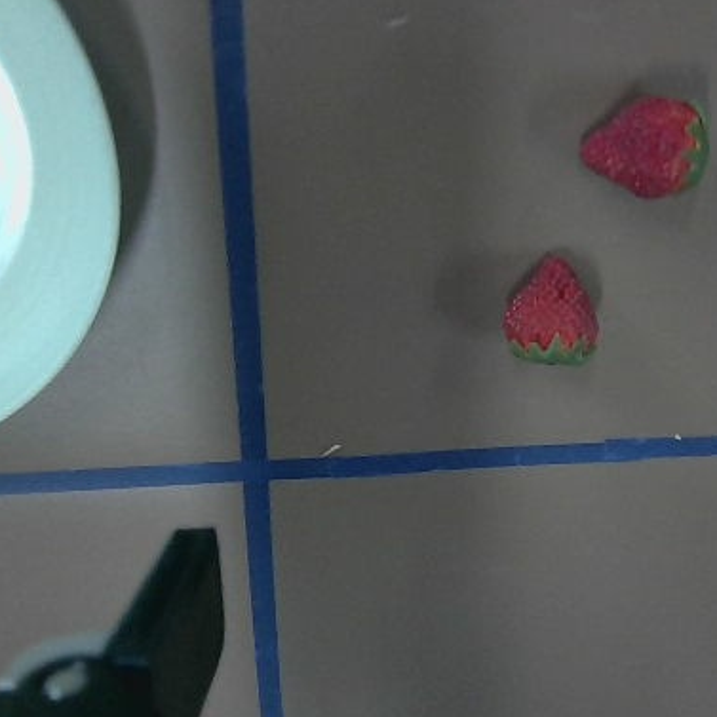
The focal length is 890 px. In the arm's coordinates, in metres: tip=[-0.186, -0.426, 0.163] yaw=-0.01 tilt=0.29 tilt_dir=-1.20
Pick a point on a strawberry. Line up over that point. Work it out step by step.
Strawberry: at (548, 318)
Where the gripper would land: (413, 228)
Gap right in the image ≈ 0.042 m
Gap up in the image ≈ -0.025 m
Image right, in the arm's axes = (cos(yaw), sin(yaw)) = (cos(-0.01), sin(-0.01)) = (1.000, -0.010)
Image up, in the arm's axes = (-sin(yaw), cos(yaw)) = (0.010, 1.000)
Move = gap right × image right + gap up × image up = 0.042 × (1.000, -0.010) + (-0.025) × (0.010, 1.000) = (0.042, -0.025) m
Goal = tip + move = (-0.186, -0.426) + (0.042, -0.025) = (-0.144, -0.451) m
Distance to move = √(0.042² + (-0.025)²) = 0.049 m
Lined up already (within 0.02 m)? 0.049 ≥ 0.02, so no
